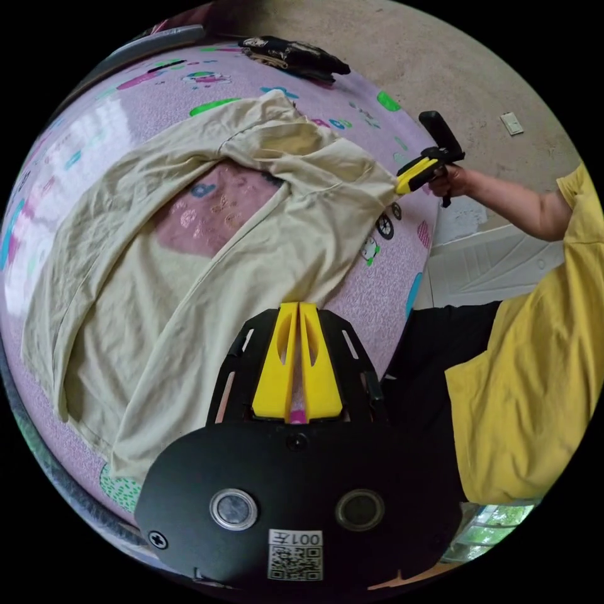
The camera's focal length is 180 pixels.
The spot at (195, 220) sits 6.6 inches from the camera.
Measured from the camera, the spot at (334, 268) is 9.1 inches away.
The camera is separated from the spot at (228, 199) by 7.3 inches.
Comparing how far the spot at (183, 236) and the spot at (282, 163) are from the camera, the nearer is the spot at (183, 236).
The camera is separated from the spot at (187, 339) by 6.2 inches.
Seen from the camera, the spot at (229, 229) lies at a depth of 7.3 inches.
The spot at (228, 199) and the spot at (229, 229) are 1.7 inches apart.
